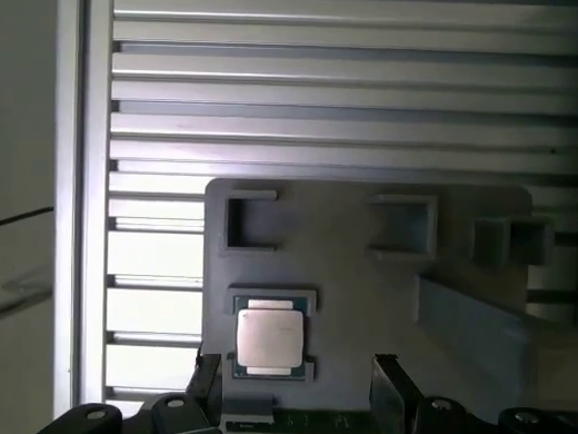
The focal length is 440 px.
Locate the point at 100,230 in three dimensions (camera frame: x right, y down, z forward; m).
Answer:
(-0.129, 0.009, 0.293)

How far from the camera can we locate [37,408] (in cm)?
110.3

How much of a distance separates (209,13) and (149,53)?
4.8 centimetres

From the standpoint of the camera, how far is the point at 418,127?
302 mm

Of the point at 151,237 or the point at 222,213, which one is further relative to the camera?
the point at 151,237

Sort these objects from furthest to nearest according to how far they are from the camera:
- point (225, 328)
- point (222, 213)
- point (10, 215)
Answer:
point (10, 215) > point (225, 328) > point (222, 213)

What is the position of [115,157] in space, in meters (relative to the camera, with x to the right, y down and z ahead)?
(-0.119, -0.040, 0.294)

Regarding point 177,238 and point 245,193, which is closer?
point 245,193

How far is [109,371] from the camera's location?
11.62 inches

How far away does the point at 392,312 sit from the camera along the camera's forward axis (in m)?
0.296

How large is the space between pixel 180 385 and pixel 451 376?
0.186 meters

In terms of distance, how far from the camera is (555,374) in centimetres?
15.9

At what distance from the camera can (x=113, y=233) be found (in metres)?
0.294

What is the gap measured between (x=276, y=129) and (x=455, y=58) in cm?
12.8

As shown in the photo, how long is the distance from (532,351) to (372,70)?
0.205 metres

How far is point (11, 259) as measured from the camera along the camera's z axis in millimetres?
1099

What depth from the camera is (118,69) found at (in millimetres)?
293
